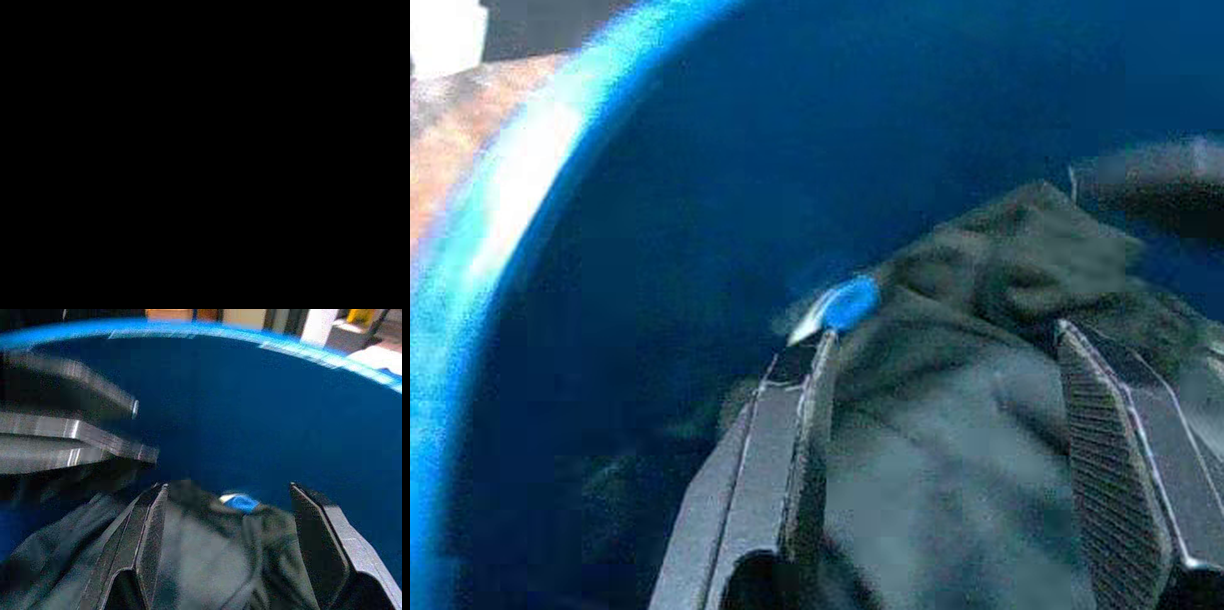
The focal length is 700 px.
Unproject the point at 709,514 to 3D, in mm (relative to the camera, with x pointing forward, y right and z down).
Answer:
(74, -11, 21)

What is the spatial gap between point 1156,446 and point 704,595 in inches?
1.98

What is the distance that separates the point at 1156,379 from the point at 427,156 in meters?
0.959

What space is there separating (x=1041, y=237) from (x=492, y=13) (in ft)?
3.323

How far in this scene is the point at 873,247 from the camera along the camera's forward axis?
0.276 meters

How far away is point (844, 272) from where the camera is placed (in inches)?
10.96

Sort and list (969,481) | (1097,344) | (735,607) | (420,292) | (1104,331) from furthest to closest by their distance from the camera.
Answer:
(1104,331) > (969,481) > (420,292) > (1097,344) > (735,607)

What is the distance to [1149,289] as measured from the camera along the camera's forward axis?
0.270 m

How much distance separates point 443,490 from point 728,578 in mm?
65

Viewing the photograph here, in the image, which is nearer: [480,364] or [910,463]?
[480,364]

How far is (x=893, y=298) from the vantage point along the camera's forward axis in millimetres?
276

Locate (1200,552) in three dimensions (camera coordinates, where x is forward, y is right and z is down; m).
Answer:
(0.065, 0.036, 0.023)

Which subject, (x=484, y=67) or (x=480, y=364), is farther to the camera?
(x=484, y=67)

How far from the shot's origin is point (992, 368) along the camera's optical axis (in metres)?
0.221

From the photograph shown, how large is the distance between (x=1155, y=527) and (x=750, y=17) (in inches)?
5.89

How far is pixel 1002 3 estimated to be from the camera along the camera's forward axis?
0.689 ft

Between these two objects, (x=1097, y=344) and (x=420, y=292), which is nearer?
(x=1097, y=344)

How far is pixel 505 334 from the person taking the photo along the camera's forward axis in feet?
0.444

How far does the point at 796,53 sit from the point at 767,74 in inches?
0.42

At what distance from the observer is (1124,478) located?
0.078m

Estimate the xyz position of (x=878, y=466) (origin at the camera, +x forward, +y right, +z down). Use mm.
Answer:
(205, 18, 47)

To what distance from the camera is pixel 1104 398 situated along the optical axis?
88 millimetres

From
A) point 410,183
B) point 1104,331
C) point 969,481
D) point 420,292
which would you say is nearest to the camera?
point 420,292
